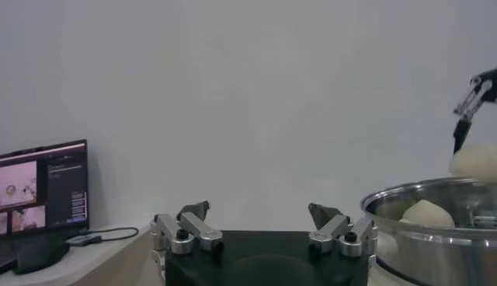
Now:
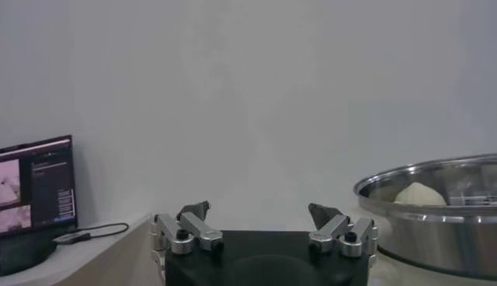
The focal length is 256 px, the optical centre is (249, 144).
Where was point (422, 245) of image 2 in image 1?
[427, 266]
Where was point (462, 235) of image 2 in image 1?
[469, 258]
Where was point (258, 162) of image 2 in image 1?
[267, 172]
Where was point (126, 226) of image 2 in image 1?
[135, 230]
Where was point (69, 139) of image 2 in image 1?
[84, 143]
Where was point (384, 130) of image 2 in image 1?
[394, 144]
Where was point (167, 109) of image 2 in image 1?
[179, 117]
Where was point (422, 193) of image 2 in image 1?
[430, 212]
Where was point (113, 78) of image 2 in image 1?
[129, 85]
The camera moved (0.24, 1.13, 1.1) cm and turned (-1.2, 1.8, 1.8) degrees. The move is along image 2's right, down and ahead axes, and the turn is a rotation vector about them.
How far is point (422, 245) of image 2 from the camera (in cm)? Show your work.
Same point in image 1: (427, 266)
Lens distortion: small
Without the rotation = (427, 266) rotated by (1.2, -1.8, -1.8) degrees = (417, 252)
Shift in y = 252 - 245 = 7 px, too small to triangulate
Depth by eye ≈ 28.2 cm
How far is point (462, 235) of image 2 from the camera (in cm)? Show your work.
Same point in image 1: (469, 258)
Lens distortion: small
Without the rotation = (469, 258) rotated by (1.2, -1.8, -1.8) degrees = (457, 242)
Shift in y = 242 - 235 = 7 px, too small to triangulate
Depth by eye ≈ 25.5 cm
